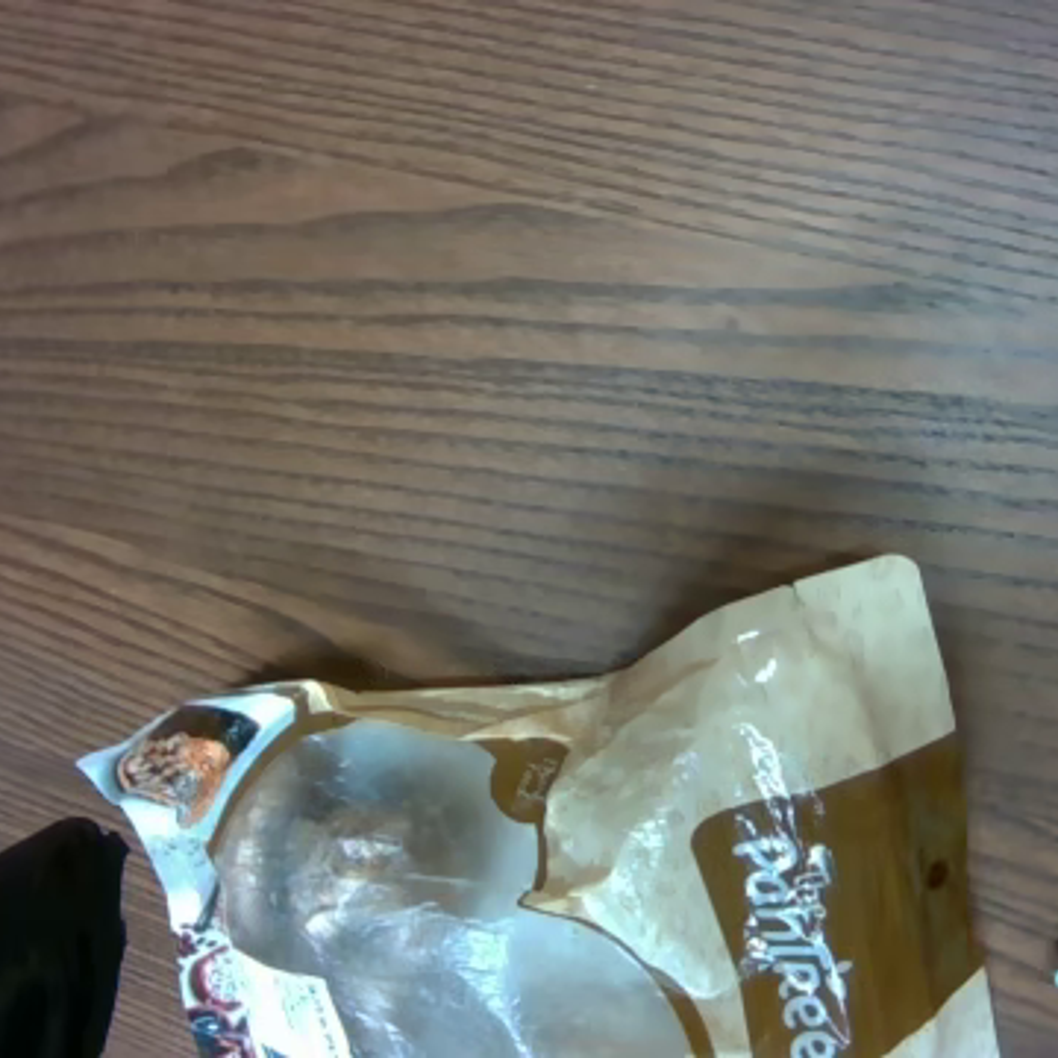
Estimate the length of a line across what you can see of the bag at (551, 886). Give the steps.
Real size ≈ 20.4 cm
Opposite edges: (181, 963), (964, 801)
Size in the image = √((964 - 181)² + (963 - 801)²) = 800 px
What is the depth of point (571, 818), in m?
0.219
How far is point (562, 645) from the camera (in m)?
0.255
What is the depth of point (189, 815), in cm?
24.0
